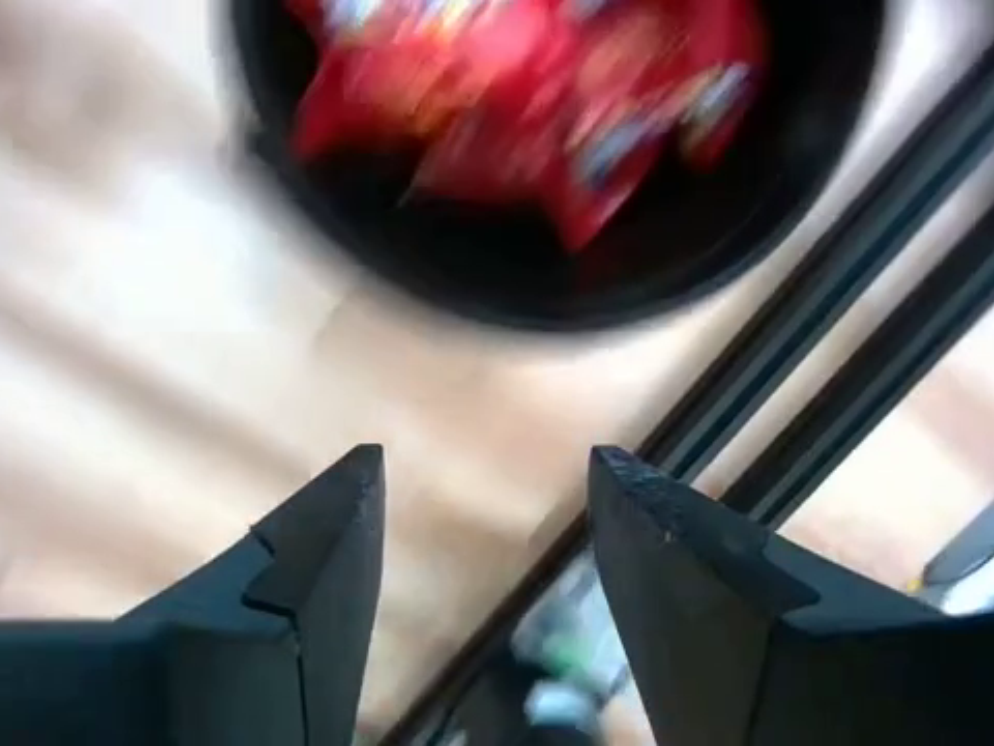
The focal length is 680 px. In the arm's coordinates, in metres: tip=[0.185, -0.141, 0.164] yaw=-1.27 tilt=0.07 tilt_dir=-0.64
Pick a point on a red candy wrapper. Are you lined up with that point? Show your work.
Red candy wrapper: pixel (541, 92)
Going straight down, the gripper lands at: (444, 281)
Gap right in the picture ~ 0.023 m
Gap up in the picture ~ 0.066 m
Picture right, in the arm's axes = (cos(yaw), sin(yaw)) = (cos(-1.27), sin(-1.27)) = (0.296, -0.955)
Picture up, in the arm's axes = (-sin(yaw), cos(yaw)) = (0.955, 0.296)
Move = gap right * picture right + gap up * picture up = 0.023 * (0.296, -0.955) + 0.066 * (0.955, 0.296) = (0.070, -0.002) m
Goal = tip + move = (0.185, -0.141) + (0.070, -0.002) = (0.255, -0.143) m
Distance to move = sqrt(0.070**2 + (-0.002)**2) = 0.070 m
Lined up (within 0.02 m)? 0.070 >= 0.02, so no
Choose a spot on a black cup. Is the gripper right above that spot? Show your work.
Black cup: pixel (477, 260)
Going straight down, the gripper lands at: (444, 281)
Gap right in the picture ~ 0.004 m
Gap up in the picture ~ 0.022 m
Picture right, in the arm's axes = (cos(yaw), sin(yaw)) = (cos(-1.27), sin(-1.27)) = (0.296, -0.955)
Picture up, in the arm's axes = (-sin(yaw), cos(yaw)) = (0.955, 0.296)
Move = gap right * picture right + gap up * picture up = 0.004 * (0.296, -0.955) + 0.022 * (0.955, 0.296) = (0.022, 0.003) m
Goal = tip + move = (0.185, -0.141) + (0.022, 0.003) = (0.207, -0.138) m
Distance to move = sqrt(0.022**2 + 0.003**2) = 0.022 m
Lined up (within 0.02 m)? 0.022 >= 0.02, so no
